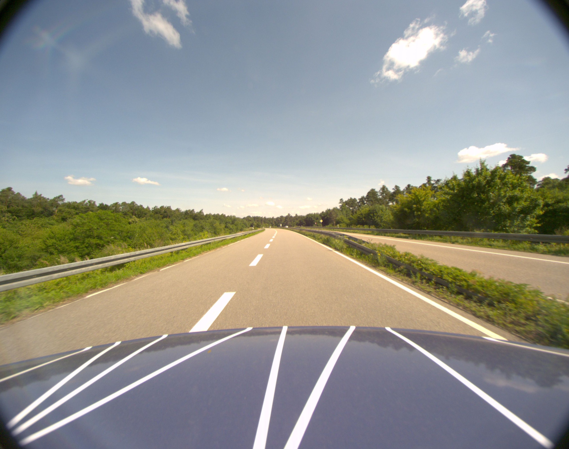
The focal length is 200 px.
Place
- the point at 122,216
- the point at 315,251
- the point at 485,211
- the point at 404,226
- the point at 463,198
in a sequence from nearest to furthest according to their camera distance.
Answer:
1. the point at 315,251
2. the point at 485,211
3. the point at 463,198
4. the point at 404,226
5. the point at 122,216

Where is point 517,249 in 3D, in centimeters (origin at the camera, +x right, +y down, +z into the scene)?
(1043, 102, 899)

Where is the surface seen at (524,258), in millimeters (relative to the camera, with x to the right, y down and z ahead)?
(9377, 1241, 7853)

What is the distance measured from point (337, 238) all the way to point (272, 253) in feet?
14.5

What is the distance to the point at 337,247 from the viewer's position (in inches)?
444

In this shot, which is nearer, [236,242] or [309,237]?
[236,242]

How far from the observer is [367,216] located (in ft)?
207

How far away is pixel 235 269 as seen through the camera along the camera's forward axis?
7.87m

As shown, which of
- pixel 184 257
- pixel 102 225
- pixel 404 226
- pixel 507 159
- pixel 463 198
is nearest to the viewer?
pixel 184 257

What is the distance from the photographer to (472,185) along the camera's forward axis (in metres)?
14.5

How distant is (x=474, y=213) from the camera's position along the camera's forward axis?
1455cm

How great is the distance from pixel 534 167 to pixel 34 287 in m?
74.7

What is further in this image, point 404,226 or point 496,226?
point 404,226

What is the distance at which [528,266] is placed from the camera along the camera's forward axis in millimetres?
6586

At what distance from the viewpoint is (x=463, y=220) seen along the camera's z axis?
49.7ft

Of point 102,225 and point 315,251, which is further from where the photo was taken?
point 102,225

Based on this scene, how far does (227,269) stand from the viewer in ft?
25.6

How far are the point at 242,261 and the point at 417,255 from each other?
26.9 feet

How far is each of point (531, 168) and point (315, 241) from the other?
199ft

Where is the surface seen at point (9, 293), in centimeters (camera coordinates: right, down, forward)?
(-537, 131, 389)

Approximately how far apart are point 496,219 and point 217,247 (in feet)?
64.0

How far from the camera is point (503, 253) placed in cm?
889

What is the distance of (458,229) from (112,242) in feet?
163
